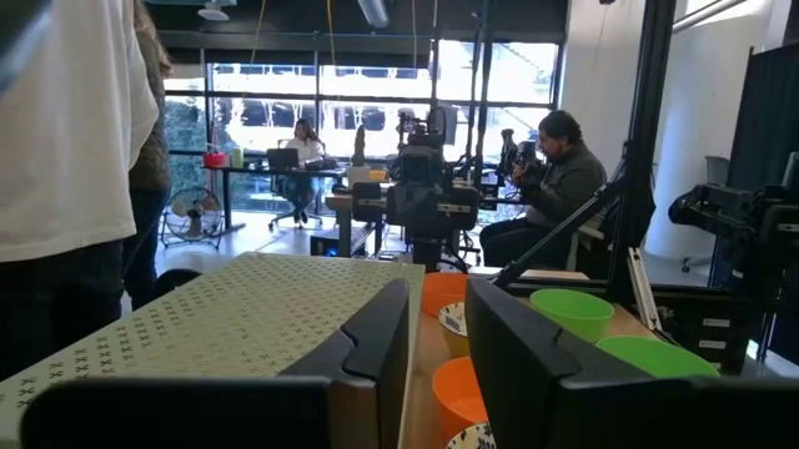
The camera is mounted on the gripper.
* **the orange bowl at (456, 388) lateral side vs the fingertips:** Right
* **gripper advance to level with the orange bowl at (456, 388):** 25 cm
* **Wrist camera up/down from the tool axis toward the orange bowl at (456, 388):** Down
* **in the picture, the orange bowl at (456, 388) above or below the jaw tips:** Below
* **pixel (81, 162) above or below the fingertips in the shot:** Above
